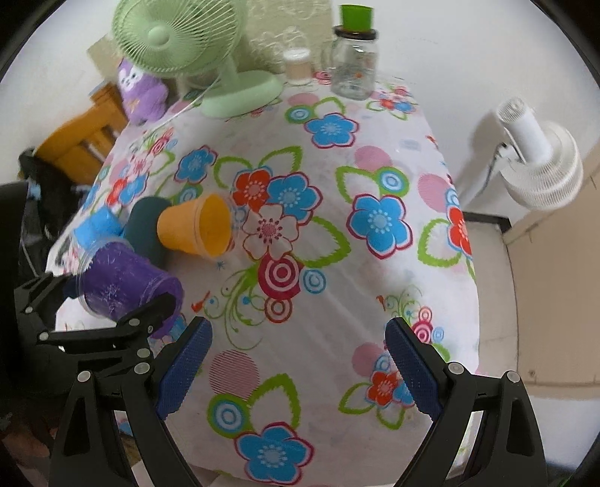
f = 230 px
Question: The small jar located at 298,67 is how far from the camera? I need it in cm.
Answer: I'd estimate 33.9 cm.

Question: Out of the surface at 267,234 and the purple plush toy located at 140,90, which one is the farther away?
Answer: I'd go with the purple plush toy located at 140,90.

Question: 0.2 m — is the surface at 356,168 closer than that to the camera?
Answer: Nope

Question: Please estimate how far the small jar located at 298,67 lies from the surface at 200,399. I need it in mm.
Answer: Approximately 557 mm.

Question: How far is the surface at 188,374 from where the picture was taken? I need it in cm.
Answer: The camera is 8.4 cm from the surface at 188,374.

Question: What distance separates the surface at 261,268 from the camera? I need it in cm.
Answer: I'd say 25.4 cm.

